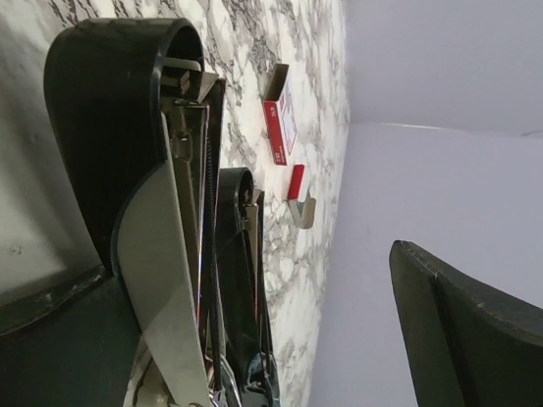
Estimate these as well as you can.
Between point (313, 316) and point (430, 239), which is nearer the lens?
Point (313, 316) is closer to the camera.
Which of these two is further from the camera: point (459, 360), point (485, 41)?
It's point (485, 41).
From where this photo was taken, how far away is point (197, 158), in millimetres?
The depth is 98 mm.
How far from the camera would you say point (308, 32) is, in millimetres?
Roughly 351 mm.
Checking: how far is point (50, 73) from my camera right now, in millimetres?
The camera is 80 mm from point (50, 73).
